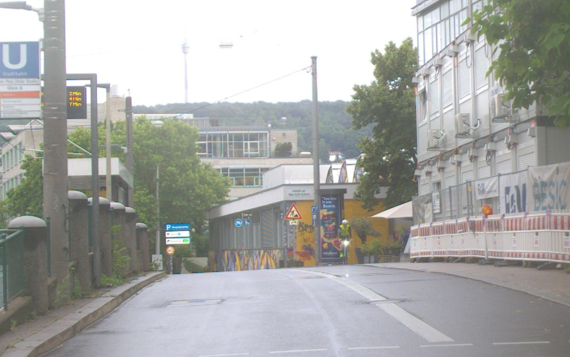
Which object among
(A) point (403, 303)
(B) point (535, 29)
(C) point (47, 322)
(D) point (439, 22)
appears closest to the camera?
(C) point (47, 322)

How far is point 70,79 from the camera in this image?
23.5 metres

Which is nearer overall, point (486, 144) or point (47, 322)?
point (47, 322)

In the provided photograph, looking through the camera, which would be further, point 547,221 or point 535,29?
point 547,221

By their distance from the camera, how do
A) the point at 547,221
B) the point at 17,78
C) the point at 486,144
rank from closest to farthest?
the point at 17,78 → the point at 547,221 → the point at 486,144

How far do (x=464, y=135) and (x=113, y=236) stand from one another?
17506mm

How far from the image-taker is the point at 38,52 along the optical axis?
930 inches

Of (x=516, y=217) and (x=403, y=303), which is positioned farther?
(x=516, y=217)

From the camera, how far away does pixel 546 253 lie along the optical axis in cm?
3179

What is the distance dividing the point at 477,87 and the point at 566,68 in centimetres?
1161

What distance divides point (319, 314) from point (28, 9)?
21.7 feet

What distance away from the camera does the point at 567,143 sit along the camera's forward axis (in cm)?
3247

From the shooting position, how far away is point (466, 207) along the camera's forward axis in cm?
4302

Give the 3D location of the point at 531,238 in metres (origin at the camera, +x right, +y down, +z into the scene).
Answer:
(5.10, 1.22, 33.31)

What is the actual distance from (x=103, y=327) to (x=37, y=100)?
452 cm

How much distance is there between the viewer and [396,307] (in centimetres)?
2134

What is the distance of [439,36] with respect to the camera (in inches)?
2952

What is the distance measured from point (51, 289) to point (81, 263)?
2687mm

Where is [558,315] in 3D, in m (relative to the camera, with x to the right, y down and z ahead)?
(3.19, 1.59, 18.80)

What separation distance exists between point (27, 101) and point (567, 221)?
36.7 ft

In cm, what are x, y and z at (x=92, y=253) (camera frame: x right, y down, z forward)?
(-305, 117, 2580)

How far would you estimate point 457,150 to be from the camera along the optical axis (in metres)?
44.6

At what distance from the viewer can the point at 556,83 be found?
2951 centimetres
